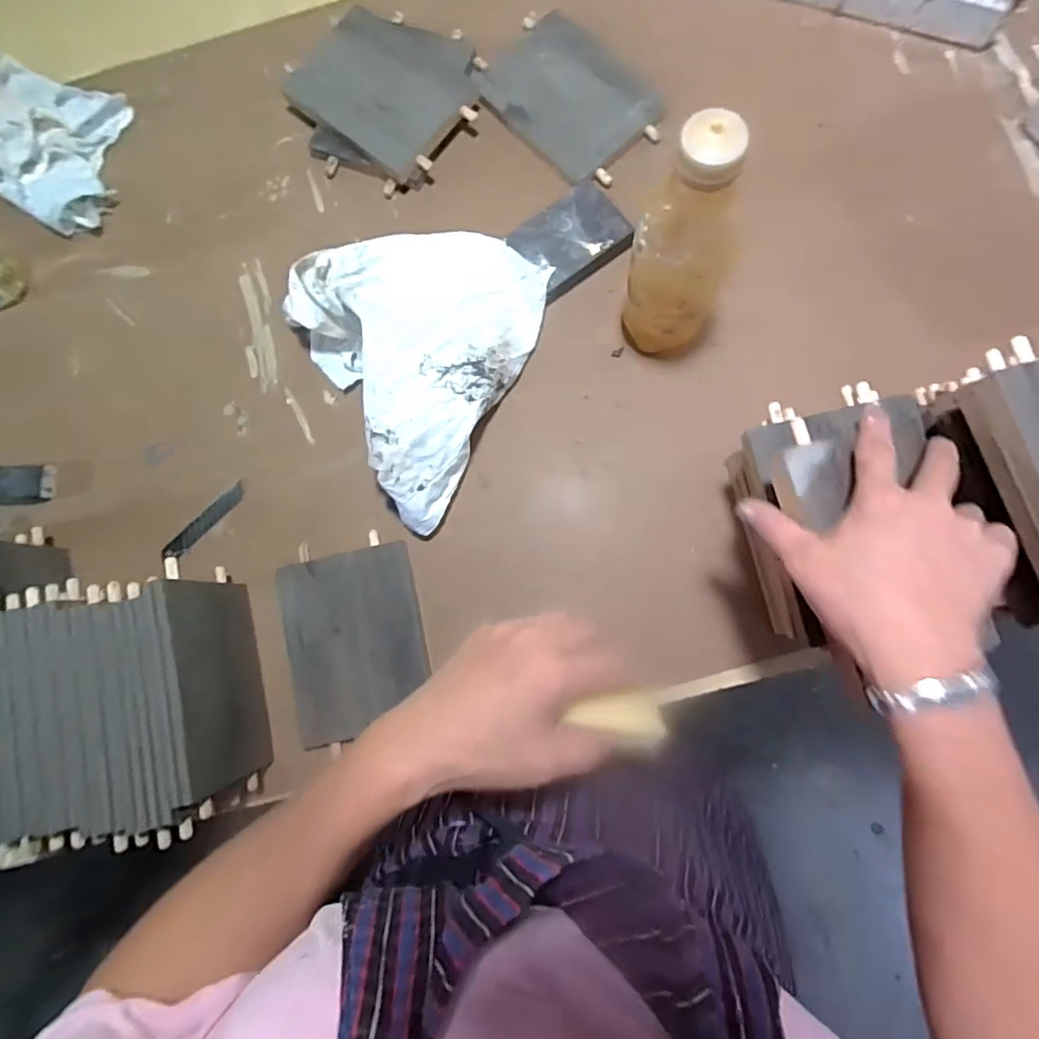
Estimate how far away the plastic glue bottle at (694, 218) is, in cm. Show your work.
Edge pixels: (707, 107), (664, 358)
True size: about 18.8 cm
Size in pixels = sqrt((707 - 664)^2 + (358 - 107)^2) = 255 px
Focal length: about 580 px
Depth = focal length * true size / size in pixels = 580 * 18.8 / 255 = 42.8 cm
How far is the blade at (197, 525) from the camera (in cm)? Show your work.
Edge pixels: (163, 560), (244, 486)
True size: about 10.0 cm
Size in pixels = sqrt((244 - 163)^2 + (560 - 486)^2) = 110 px
Depth = focal length * true size / size in pixels = 580 * 10.0 / 110 = 52.7 cm
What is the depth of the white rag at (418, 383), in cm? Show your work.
Edge pixels: (426, 232), (424, 537)
True size: about 25.9 cm
Size in pixels = sqrt((426 - 424)^2 + (537 - 232)^2) = 305 px
Depth = focal length * true size / size in pixels = 580 * 25.9 / 305 = 49.3 cm
